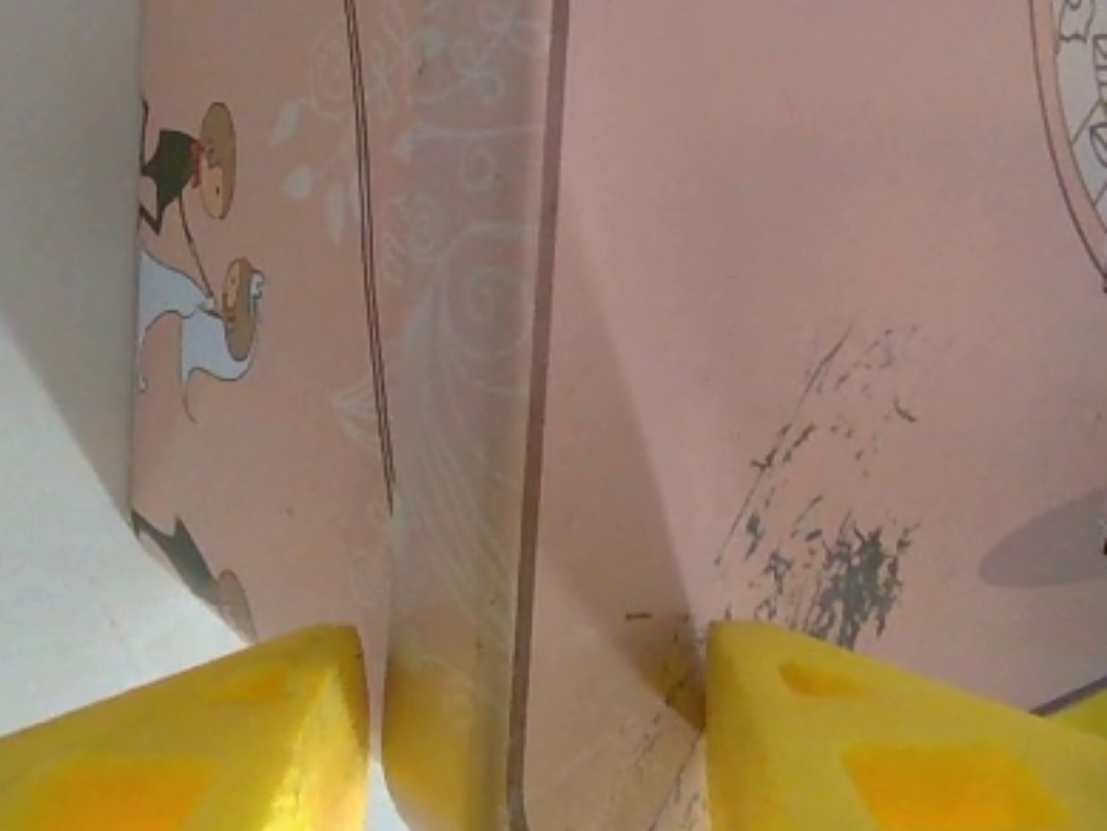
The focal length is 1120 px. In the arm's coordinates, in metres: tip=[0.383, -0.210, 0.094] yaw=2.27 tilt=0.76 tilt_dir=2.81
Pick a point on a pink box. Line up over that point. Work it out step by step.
Pink box: at (880, 155)
Where the gripper would land: (529, 682)
Offset right in the image ≈ 0.030 m
Offset up in the image ≈ 0.043 m
Image right, in the arm's axes = (cos(yaw), sin(yaw)) = (cos(2.27), sin(2.27)) = (-0.644, 0.765)
Image up, in the arm's axes = (-sin(yaw), cos(yaw)) = (-0.765, -0.644)
Move = offset right × image right + offset up × image up = 0.030 × (-0.644, 0.765) + 0.043 × (-0.765, -0.644) = (-0.052, -0.005) m
Target = tip + move = (0.383, -0.210) + (-0.052, -0.005) = (0.331, -0.215) m
Distance to move = √((-0.052)² + (-0.005)²) = 0.052 m
Lined up to begin with (within 0.02 m)? 0.052 ≥ 0.02, so no
